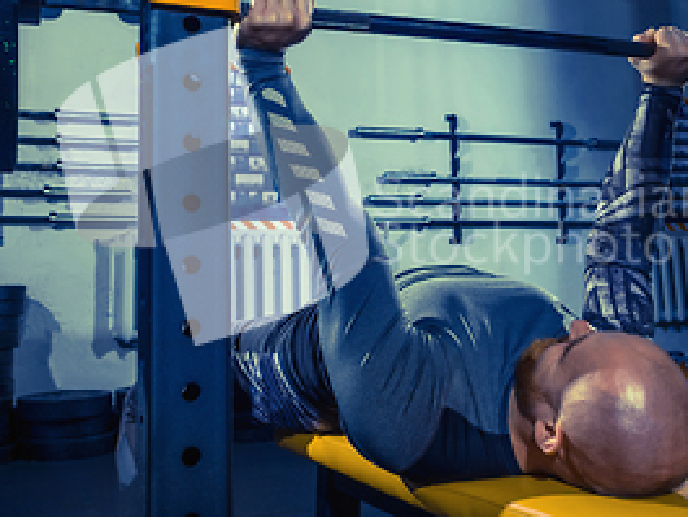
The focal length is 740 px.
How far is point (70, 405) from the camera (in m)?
2.94
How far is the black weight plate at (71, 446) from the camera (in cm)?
293.9
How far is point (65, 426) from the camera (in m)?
2.96
